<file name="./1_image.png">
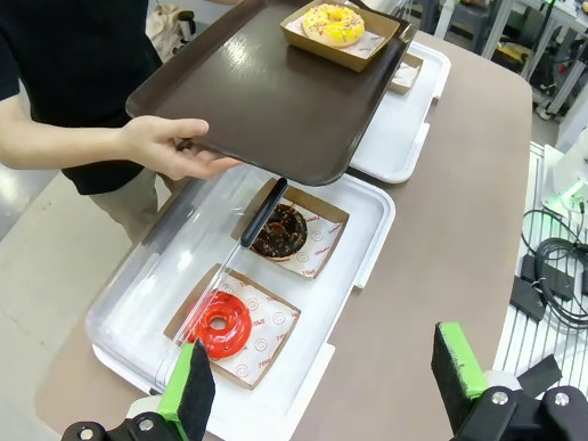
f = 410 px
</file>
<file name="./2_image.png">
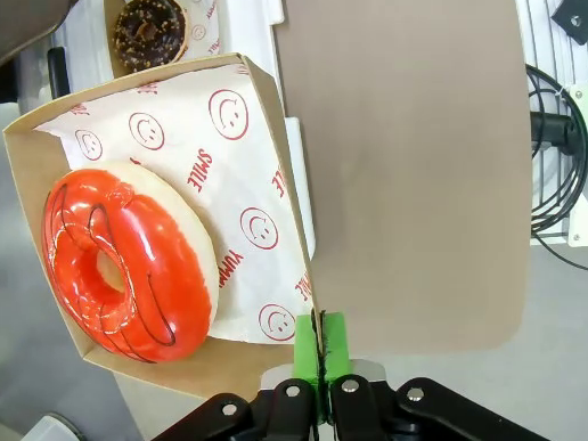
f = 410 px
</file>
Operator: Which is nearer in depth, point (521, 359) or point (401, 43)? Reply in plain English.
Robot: That's point (401, 43).
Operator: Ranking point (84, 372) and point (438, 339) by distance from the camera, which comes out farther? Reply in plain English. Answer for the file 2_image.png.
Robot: Point (84, 372), by depth.
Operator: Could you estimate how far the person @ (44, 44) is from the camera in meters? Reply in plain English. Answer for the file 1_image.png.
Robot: Roughly 0.512 metres from the viewpoint.
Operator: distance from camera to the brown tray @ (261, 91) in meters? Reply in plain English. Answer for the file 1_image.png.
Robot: It's roughly 0.595 metres from the lens.
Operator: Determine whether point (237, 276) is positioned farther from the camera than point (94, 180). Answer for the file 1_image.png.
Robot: No.
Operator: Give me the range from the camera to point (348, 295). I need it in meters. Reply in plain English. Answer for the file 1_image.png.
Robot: 0.626 metres or so.
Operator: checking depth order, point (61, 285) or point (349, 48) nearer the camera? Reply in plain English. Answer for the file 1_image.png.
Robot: Pretty sure it's point (349, 48).
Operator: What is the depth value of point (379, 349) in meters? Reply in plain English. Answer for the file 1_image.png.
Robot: Roughly 0.595 metres from the viewpoint.
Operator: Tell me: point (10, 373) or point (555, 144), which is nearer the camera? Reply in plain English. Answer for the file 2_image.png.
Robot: Looks like point (555, 144).
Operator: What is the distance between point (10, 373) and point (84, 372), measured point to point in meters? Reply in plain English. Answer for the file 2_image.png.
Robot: Roughly 0.580 metres in a straight line.
